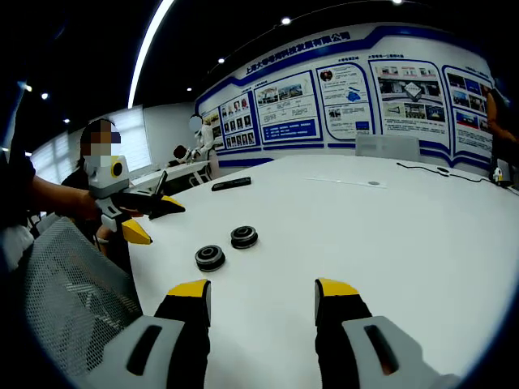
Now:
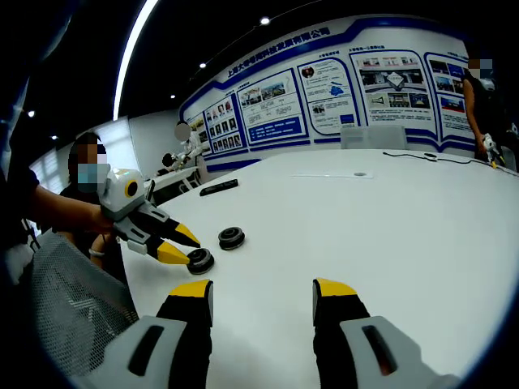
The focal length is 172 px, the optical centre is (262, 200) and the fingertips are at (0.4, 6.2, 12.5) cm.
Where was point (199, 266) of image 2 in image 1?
[209, 263]
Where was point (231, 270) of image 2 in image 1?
[241, 269]
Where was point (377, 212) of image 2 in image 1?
[389, 223]
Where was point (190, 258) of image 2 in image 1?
[200, 255]
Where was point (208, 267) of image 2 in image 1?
[218, 265]
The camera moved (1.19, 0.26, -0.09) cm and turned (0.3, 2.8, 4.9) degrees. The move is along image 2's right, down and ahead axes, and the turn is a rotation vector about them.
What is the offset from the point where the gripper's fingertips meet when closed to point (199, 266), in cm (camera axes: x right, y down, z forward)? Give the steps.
Match in image 1: (209, 263)
Lens distortion: small
With the camera's turn undone = (209, 263) rotated by (-0.3, -2.8, -4.9) degrees = (205, 270)
Shift in x = 205 - 199 = 6 px, too small to triangulate
Depth: about 21.3 cm
Right of the camera: about -8.7 cm
Down from the camera: about 9.0 cm
Offset = (right, down, depth) - fingertips = (-8.7, 9.0, 21.3) - (0.4, 6.2, 12.5) = (-9.1, 2.8, 8.8) cm
Between the fingers? no
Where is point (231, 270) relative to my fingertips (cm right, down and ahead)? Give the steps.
Match in image 1: (241, 269)
Lens distortion: small
With the camera's turn undone = (241, 269) rotated by (-0.3, -2.8, -4.9) degrees = (238, 272)
Shift in x = 238 - 231 = 7 px, too small to triangulate
Depth: about 21.8 cm
Right of the camera: about -4.3 cm
Down from the camera: about 9.5 cm
Offset = (right, down, depth) - fingertips = (-4.3, 9.5, 21.8) - (0.4, 6.2, 12.5) = (-4.7, 3.3, 9.3) cm
Between the fingers? no
